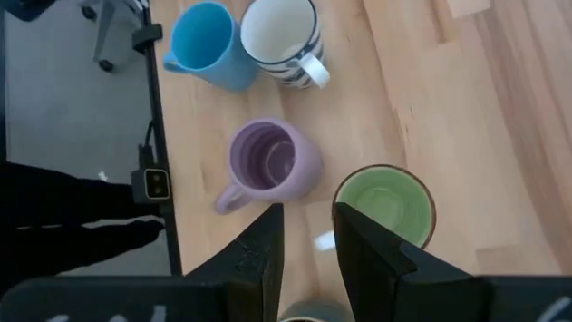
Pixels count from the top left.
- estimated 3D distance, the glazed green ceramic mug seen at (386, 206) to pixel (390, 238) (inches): 11.5
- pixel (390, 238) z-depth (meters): 0.076
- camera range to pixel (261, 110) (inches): 16.6
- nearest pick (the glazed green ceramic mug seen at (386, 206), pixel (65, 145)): glazed green ceramic mug seen at (386, 206)
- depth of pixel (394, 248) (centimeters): 7.0
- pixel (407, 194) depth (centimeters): 29.4
